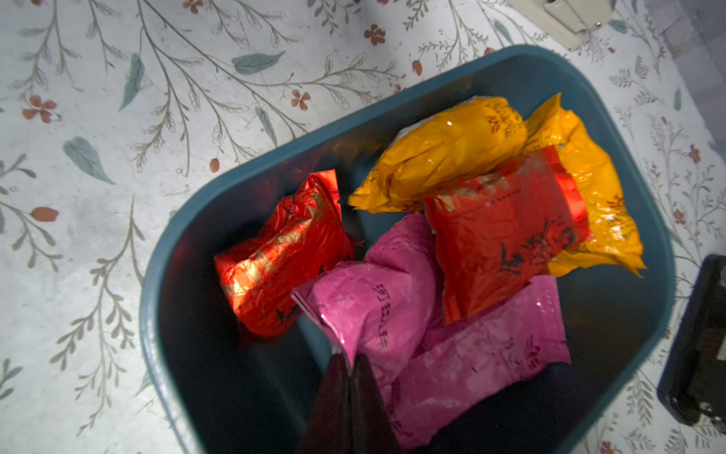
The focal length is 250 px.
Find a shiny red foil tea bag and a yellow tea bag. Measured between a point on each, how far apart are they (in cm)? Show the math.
Shiny red foil tea bag: pixel (301, 243), depth ~ 11.1 cm
Yellow tea bag: pixel (457, 144), depth ~ 12.1 cm
Offset in the image plane ~ 8.5 cm
Depth offset = 12.1 - 11.1 = 1.0 cm
Straight-line distance = sqrt(offset in the image plane**2 + depth offset**2) = sqrt(8.5**2 + 1.0**2) = 8.6 cm
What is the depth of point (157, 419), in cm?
13.1
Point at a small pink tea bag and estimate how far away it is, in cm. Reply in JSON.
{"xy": [492, 350], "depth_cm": 11.7}
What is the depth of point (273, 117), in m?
0.164
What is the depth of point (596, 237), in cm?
14.5
